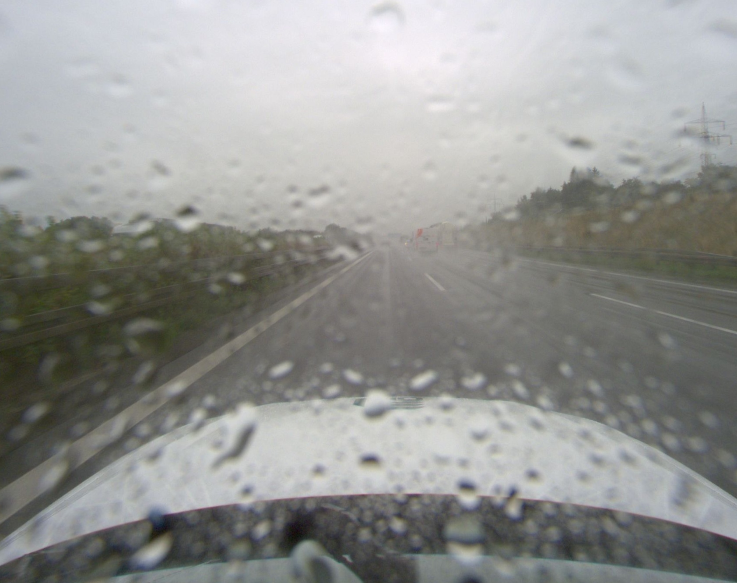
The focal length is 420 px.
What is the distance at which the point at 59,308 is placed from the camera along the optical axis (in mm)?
5422

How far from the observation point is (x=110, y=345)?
6.16 m

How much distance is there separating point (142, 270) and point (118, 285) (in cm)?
55

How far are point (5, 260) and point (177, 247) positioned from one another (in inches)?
144

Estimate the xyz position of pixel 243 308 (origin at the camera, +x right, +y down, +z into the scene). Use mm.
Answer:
(-2919, 338, 10060)

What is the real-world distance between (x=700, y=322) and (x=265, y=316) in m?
7.86

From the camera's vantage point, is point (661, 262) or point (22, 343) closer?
point (22, 343)

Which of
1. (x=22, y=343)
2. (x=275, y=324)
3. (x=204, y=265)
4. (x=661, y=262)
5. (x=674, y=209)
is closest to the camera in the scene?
(x=22, y=343)

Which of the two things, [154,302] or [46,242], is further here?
[154,302]

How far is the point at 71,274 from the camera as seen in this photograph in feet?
20.2

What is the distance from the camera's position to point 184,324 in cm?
769

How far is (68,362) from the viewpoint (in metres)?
5.48

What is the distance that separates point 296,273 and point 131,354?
502 inches

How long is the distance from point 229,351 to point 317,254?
61.9ft

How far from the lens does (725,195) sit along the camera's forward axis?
26.1 metres

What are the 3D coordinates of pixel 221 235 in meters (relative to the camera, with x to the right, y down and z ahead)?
(-3.68, -1.42, 10.57)

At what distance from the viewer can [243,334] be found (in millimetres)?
7113

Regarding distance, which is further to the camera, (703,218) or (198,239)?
(703,218)

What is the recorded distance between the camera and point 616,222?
1361 inches

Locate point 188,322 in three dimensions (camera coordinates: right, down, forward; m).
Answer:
(-3.22, 0.49, 7.81)

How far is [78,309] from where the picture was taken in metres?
5.60

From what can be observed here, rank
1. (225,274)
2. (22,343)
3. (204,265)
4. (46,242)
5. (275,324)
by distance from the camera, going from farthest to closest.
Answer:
1. (225,274)
2. (204,265)
3. (275,324)
4. (46,242)
5. (22,343)

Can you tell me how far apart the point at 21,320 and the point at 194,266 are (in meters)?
4.42
